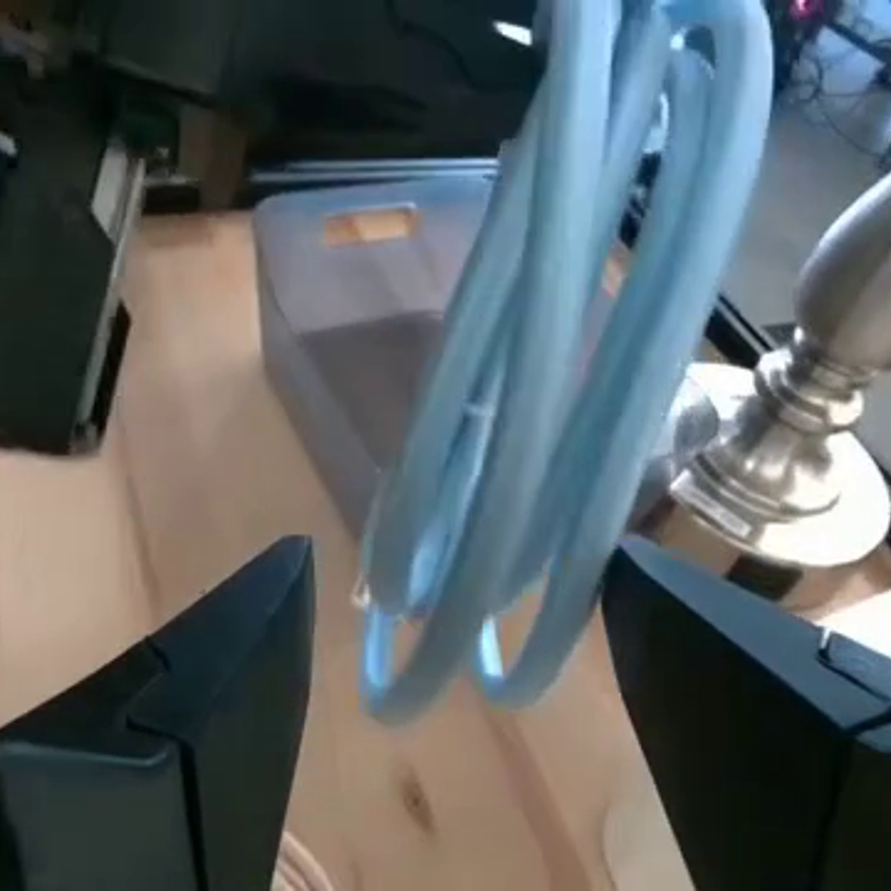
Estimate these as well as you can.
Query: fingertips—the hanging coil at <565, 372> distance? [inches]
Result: 1.2
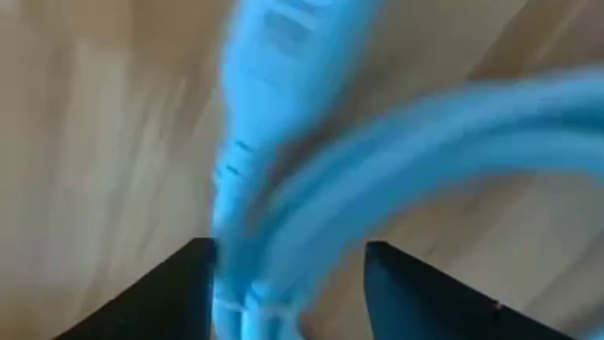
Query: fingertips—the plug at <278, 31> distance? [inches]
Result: 2.0
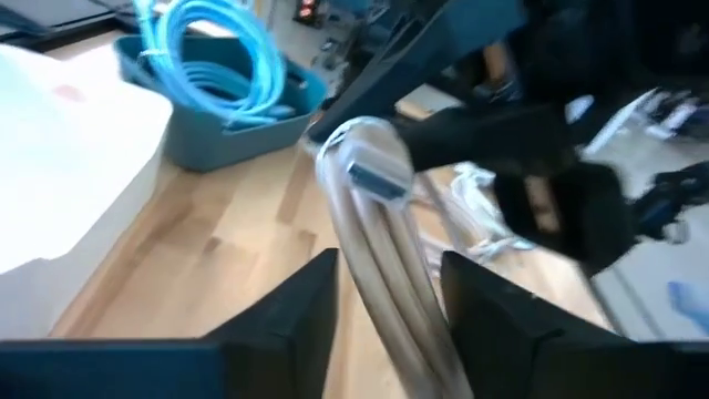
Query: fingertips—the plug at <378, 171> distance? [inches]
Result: 1.3
